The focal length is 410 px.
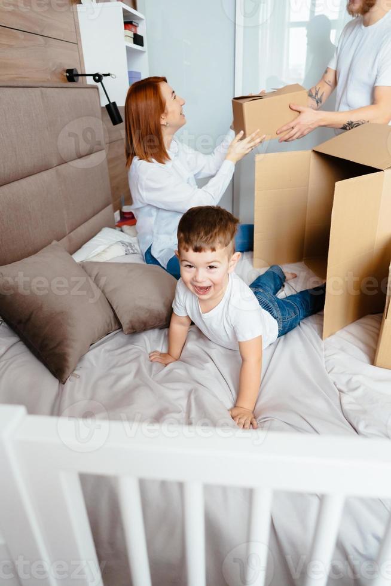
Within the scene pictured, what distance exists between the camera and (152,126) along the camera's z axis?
1493 millimetres

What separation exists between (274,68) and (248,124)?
151cm

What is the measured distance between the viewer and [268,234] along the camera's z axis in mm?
1588

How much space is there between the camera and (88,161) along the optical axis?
5.68 feet

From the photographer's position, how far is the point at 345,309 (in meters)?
1.18

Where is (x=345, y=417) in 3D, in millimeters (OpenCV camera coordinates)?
(318, 263, 866)

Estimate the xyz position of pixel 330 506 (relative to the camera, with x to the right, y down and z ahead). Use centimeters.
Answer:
(12, 18, 35)

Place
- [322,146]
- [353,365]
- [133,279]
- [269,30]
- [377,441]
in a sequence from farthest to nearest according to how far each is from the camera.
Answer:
[269,30] → [322,146] → [133,279] → [353,365] → [377,441]

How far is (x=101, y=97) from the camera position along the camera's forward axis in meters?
2.04

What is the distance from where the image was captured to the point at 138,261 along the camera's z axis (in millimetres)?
1560

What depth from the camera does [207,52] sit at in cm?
273

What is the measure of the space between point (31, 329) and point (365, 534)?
31.4 inches

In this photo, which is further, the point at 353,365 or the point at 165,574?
the point at 353,365

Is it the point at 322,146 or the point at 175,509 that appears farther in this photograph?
the point at 322,146

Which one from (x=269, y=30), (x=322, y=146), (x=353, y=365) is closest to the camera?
(x=353, y=365)

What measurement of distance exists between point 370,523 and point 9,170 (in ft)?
3.98

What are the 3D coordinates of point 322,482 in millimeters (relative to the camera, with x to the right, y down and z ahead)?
(105, 156, 336)

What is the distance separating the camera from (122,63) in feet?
6.64

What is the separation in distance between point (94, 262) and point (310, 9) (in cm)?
230

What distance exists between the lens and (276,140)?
266 cm

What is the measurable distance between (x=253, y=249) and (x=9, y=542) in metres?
1.46

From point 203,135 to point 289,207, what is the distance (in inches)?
64.4

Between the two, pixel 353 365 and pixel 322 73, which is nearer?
pixel 353 365
